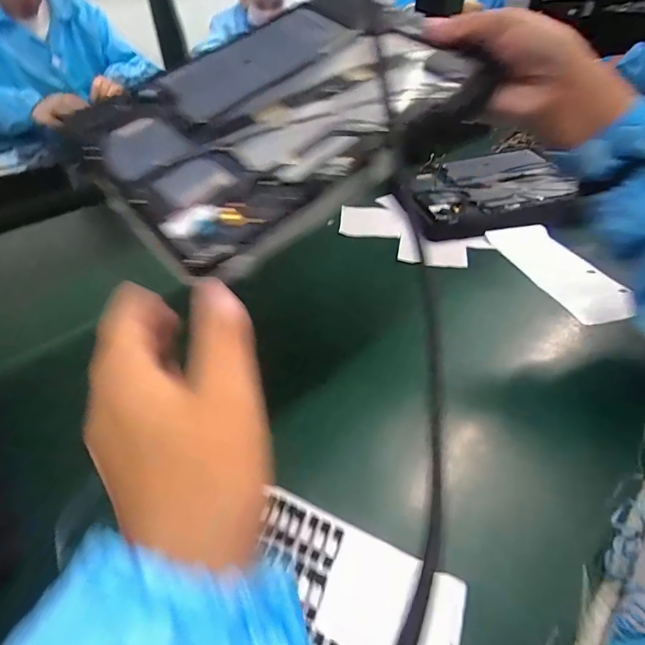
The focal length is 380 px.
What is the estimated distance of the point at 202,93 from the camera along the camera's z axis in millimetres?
229

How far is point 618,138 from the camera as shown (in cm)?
22.8

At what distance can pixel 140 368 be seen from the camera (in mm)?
131

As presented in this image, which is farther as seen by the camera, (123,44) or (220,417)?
(123,44)

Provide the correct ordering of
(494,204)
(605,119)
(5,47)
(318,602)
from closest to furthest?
(318,602)
(605,119)
(494,204)
(5,47)

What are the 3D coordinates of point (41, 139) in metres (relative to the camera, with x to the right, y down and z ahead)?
(-0.630, -0.410, 0.823)

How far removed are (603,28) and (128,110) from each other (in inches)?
43.60

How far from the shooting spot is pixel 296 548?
0.669ft

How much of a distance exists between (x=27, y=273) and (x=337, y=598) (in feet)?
1.461

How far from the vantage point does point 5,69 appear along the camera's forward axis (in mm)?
845

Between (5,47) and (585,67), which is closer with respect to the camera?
(585,67)

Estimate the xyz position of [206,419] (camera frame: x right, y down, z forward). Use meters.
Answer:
(-0.037, 0.030, 0.121)

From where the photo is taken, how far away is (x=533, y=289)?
37.4 cm

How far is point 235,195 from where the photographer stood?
0.629 feet

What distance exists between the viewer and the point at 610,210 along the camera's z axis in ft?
0.806

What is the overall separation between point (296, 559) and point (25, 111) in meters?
0.997

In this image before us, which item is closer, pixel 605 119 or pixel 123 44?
pixel 605 119

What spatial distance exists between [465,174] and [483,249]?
0.145 meters

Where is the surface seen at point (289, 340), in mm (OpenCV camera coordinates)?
(-28, 15, 329)

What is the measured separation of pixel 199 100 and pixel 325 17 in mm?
123

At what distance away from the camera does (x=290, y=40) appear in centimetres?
26.5

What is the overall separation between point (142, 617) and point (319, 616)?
11.4 centimetres

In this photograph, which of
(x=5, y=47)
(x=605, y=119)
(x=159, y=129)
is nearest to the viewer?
(x=159, y=129)
